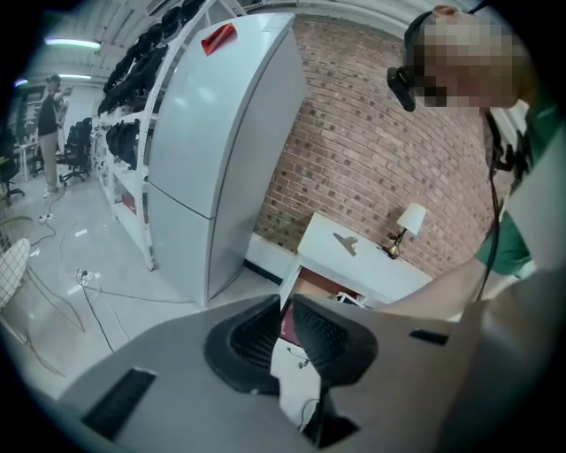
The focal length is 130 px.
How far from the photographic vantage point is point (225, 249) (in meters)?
0.71

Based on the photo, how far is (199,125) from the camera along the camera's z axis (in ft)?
1.14

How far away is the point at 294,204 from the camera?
0.97 m

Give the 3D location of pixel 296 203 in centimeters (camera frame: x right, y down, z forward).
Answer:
(9.5, -17.2, 96.0)

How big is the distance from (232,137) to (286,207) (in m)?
0.67

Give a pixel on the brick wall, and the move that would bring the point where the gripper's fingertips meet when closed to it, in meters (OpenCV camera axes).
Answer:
[371, 133], offset (0.569, -0.666, 0.561)

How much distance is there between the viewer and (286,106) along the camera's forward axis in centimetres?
55.1

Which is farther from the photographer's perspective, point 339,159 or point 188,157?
point 339,159

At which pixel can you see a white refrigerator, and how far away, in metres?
(221, 150), 0.363 metres

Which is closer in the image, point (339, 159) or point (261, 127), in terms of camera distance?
point (261, 127)

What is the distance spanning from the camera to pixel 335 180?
838mm

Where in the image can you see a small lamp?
(409, 221)

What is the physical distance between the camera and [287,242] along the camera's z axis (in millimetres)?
1082

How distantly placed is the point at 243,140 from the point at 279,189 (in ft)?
1.80

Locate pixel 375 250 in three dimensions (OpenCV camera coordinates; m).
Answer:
(0.567, 0.151, 0.722)

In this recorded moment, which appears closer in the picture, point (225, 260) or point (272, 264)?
point (225, 260)

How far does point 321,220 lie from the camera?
32.16 inches

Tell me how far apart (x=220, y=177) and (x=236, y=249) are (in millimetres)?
579

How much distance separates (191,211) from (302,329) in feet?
1.82

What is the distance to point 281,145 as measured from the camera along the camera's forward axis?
2.474ft
